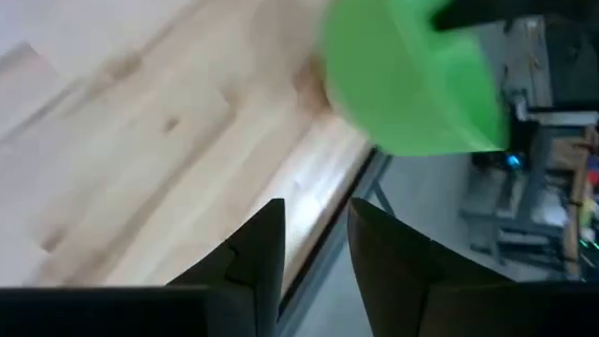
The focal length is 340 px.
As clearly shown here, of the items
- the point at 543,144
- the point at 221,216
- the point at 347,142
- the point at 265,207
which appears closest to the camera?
the point at 265,207

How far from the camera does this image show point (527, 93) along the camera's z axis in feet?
13.469

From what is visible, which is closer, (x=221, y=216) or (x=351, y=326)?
(x=221, y=216)

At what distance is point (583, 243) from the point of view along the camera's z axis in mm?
2834

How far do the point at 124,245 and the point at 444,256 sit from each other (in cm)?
33.2

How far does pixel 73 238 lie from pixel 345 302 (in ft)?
6.221

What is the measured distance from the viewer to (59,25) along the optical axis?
0.274 metres

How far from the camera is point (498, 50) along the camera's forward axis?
3.544 m

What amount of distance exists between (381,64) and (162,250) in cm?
30.9

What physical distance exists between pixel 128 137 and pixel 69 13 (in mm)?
114

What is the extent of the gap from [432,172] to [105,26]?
285.3 centimetres

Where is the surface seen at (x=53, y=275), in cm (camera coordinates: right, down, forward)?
(-21.0, 9.1, 28.8)

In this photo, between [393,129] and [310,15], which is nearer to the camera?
[393,129]

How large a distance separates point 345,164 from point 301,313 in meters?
0.239

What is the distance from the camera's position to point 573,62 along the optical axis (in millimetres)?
3844

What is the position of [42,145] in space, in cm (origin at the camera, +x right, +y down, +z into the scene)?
(-21.1, -1.9, 27.4)

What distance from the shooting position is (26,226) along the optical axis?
27.1 centimetres

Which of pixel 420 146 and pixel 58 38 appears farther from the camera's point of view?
pixel 58 38

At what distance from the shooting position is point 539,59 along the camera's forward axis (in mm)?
4161

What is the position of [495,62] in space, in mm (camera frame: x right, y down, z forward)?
(2020, -1087, 3523)

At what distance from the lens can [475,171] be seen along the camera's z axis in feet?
11.680

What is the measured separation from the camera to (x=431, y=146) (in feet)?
0.520

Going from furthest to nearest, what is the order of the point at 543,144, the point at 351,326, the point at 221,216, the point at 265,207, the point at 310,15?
the point at 543,144 → the point at 351,326 → the point at 310,15 → the point at 221,216 → the point at 265,207
